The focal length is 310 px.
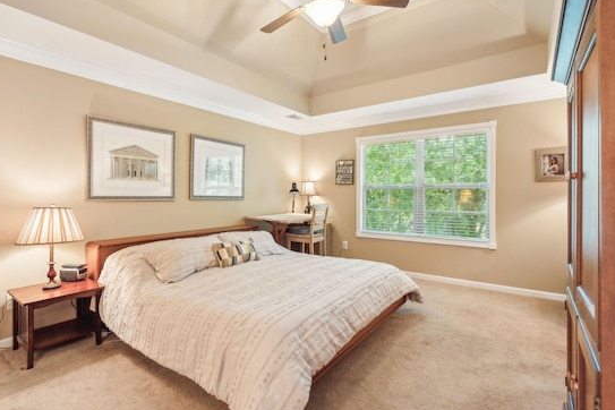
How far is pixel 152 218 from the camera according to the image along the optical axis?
3426 millimetres

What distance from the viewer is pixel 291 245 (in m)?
4.88

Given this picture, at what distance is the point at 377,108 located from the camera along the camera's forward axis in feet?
14.3

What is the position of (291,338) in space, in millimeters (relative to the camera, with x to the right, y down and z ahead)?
(-86, 699, 1643)

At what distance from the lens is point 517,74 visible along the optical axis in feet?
11.0

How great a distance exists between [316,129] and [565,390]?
174 inches

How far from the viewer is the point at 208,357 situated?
1.73m

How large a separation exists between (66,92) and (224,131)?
1811 mm

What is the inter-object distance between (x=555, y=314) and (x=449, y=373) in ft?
6.11

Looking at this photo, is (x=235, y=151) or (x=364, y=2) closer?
(x=364, y=2)

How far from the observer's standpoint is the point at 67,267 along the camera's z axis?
2588 mm

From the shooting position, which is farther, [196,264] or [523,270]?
[523,270]

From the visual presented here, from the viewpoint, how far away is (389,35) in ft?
11.9

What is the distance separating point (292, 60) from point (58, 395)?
12.8 ft

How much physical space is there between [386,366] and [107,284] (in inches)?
92.5

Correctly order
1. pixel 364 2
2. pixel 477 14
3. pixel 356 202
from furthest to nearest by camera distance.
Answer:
pixel 356 202 → pixel 477 14 → pixel 364 2

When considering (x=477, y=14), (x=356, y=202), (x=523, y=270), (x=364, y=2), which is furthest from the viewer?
(x=356, y=202)

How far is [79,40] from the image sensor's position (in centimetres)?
245

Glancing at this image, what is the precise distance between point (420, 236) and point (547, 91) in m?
2.27

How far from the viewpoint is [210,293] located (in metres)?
2.17

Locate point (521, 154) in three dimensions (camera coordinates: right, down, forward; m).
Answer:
(2.58, -0.61, 3.83)

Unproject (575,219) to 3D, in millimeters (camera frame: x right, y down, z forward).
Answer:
(1096, 57, 1307)

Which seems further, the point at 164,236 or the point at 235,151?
the point at 235,151
